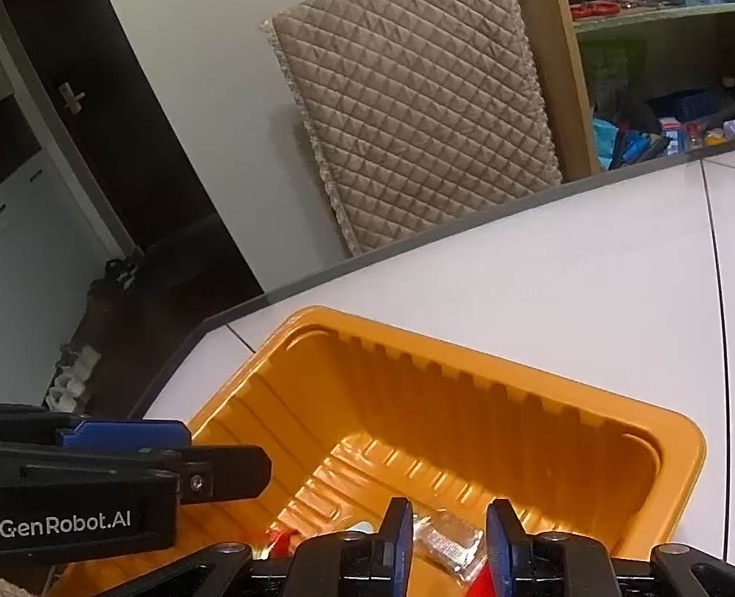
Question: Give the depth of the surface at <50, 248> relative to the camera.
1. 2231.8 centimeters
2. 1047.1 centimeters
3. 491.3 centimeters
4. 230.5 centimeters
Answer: 4.

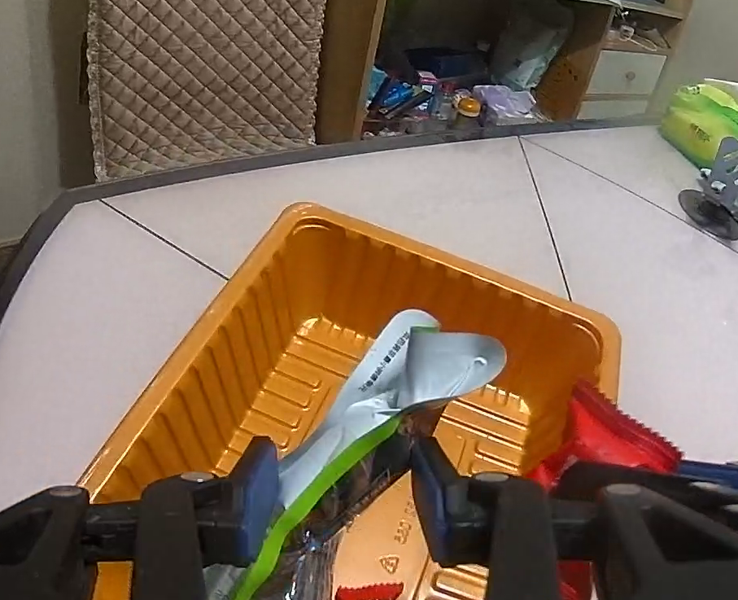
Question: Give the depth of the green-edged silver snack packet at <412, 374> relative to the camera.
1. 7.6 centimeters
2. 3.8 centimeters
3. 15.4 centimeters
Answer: 3.

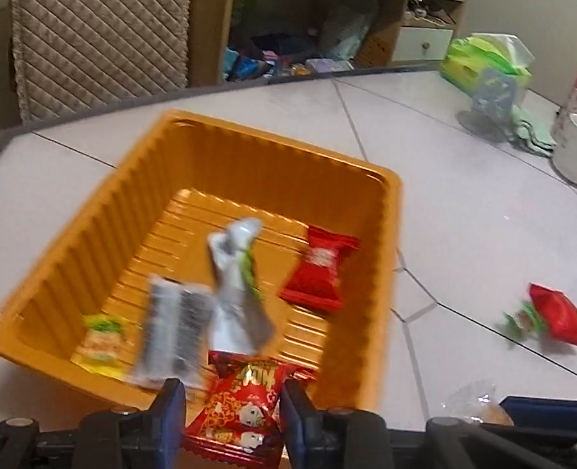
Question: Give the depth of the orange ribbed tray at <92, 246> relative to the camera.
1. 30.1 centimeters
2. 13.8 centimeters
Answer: 1.

